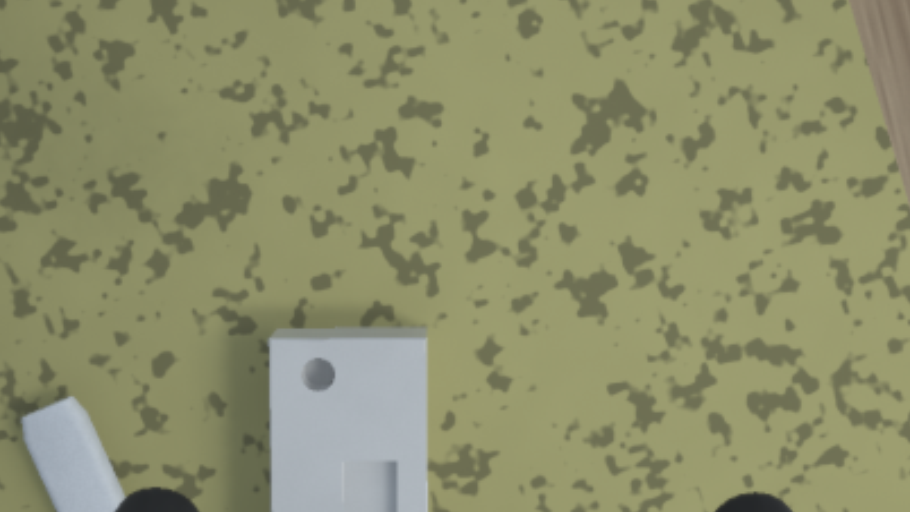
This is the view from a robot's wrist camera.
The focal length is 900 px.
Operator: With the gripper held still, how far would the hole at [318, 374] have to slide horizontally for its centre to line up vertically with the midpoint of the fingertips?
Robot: 3.3 cm
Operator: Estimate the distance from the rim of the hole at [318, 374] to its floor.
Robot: 0.6 cm
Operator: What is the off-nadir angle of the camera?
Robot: 6°
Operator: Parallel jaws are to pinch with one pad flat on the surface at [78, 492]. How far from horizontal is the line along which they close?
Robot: 90°
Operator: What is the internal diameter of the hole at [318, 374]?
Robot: 0.9 cm
